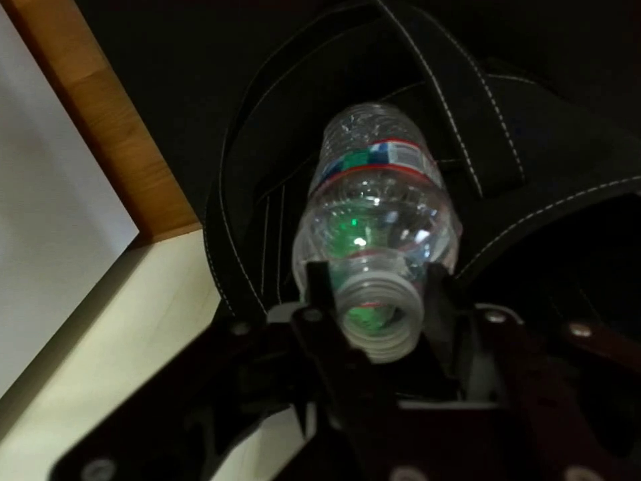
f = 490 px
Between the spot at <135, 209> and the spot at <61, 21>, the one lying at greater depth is the spot at <135, 209>.
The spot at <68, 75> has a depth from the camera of 1.039 m.
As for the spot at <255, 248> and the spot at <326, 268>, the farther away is the spot at <255, 248>.
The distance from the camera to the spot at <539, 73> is 0.536 m.
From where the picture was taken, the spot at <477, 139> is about 0.318 m away.
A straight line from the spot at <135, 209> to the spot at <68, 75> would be 0.341 m long.
